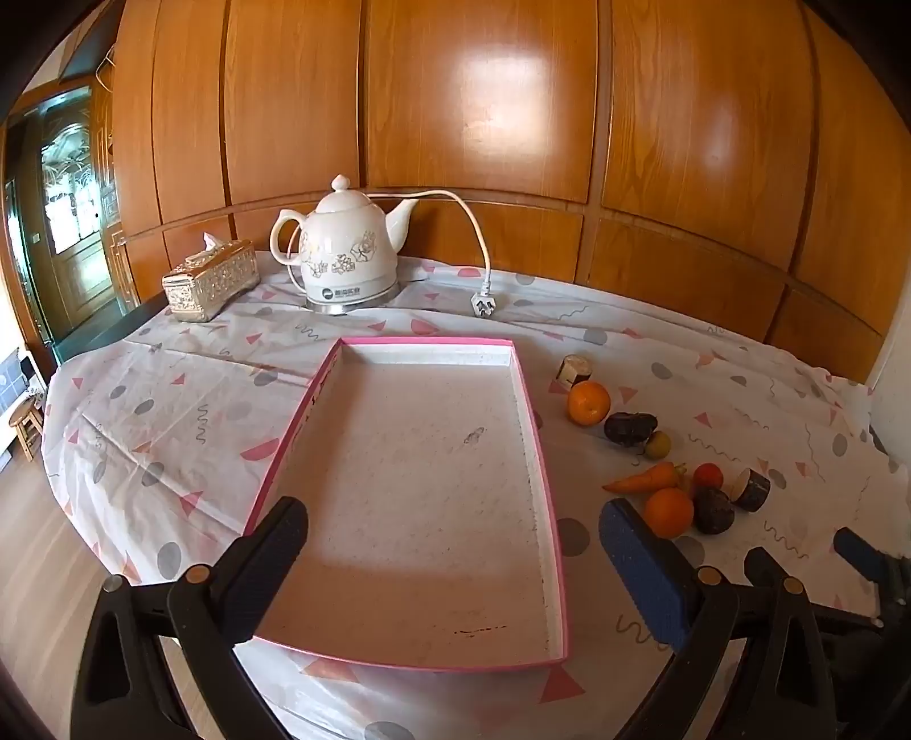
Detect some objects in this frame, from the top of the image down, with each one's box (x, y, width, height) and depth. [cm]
white electric kettle: [270, 175, 147, 139]; 43.4 cm
gold tissue box: [162, 240, 98, 82]; 45.5 cm
kettle base: [305, 281, 96, 34]; 50.6 cm
white power plug: [471, 293, 25, 25]; 46.7 cm
pink and white tray: [247, 337, 321, 334]; 26.5 cm
orange fruit: [567, 380, 44, 46]; 29.4 cm
cut eggplant piece: [604, 412, 54, 35]; 27.4 cm
small yellow-green fruit: [644, 430, 28, 30]; 26.9 cm
orange carrot: [602, 461, 84, 33]; 22.7 cm
red tomato: [692, 463, 32, 26]; 24.0 cm
orange fruit: [643, 488, 51, 51]; 20.4 cm
cut eggplant piece: [693, 488, 43, 47]; 20.7 cm

